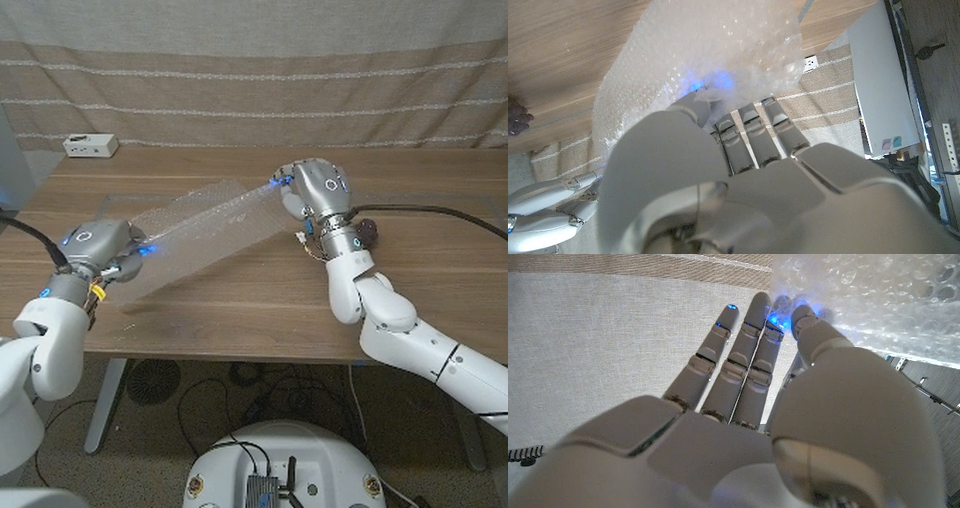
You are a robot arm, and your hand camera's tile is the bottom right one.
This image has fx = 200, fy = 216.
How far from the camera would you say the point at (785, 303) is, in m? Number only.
0.128
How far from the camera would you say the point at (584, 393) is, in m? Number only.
0.644
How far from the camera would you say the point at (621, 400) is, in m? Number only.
0.683
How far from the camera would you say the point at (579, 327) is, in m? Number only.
0.542
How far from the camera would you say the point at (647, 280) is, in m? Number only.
0.512
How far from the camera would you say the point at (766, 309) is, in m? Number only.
0.132
